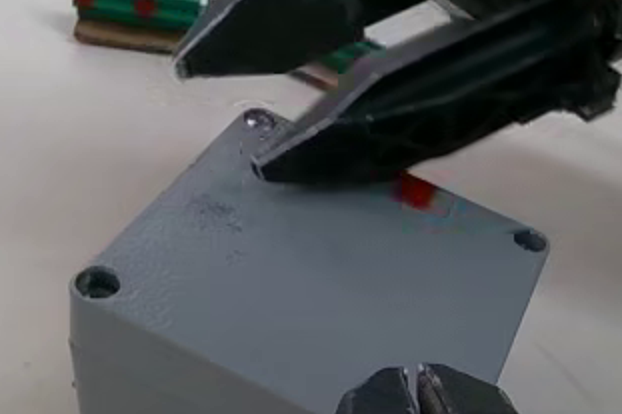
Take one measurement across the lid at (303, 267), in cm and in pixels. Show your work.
Actual size ≈ 7.1 cm
Edge pixels: (154, 202), (505, 357)
Apparent size = √((505 - 154)² + (357 - 202)²) = 384 px
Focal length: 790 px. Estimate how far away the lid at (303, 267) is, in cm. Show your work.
Distance = focal length · actual size / apparent size = 790 · 7.1 / 384 = 14.6 cm
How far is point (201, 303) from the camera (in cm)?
14.0
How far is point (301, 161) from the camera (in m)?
0.162
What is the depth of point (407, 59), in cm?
15.8
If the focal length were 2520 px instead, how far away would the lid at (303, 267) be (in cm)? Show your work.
Distance = focal length · actual size / apparent size = 2520 · 7.1 / 384 = 46.6 cm
